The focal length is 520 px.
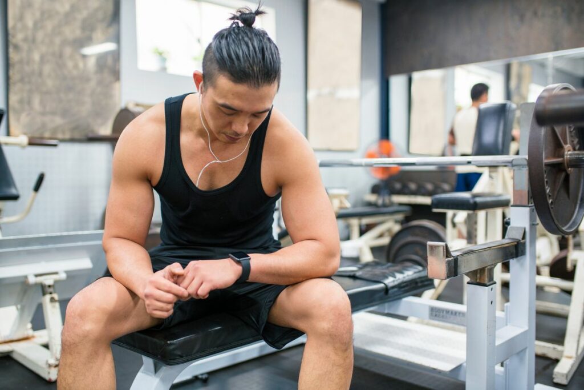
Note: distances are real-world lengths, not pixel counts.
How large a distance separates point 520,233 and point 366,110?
5.30m

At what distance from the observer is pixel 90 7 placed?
4.05 meters

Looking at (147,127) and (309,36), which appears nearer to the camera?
(147,127)

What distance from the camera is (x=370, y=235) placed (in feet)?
15.3

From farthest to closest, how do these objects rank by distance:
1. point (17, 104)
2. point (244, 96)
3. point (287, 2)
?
point (287, 2) → point (17, 104) → point (244, 96)

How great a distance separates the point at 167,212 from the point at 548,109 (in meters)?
1.07

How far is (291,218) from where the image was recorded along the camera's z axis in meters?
1.40

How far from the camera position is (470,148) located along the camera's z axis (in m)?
4.54

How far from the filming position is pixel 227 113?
4.08 feet

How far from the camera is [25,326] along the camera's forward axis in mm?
2500

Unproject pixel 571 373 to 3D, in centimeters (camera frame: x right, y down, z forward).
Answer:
(115, 73, 216)

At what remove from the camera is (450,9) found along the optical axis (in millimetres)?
6449

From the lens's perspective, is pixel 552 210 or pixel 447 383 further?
pixel 447 383

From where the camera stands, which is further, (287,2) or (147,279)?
(287,2)

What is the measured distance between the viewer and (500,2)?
604 cm

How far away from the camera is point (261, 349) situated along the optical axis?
7.57 feet

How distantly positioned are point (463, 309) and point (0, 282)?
6.16 ft

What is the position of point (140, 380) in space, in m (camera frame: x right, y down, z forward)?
(-0.39, 0.47, 1.33)

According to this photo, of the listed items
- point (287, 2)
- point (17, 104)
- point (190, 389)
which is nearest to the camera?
point (190, 389)

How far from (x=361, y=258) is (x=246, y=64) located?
3046mm

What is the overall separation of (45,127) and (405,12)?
15.8ft

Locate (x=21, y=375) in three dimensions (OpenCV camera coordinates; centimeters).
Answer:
(-113, 76, 220)

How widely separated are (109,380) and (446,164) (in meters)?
1.25
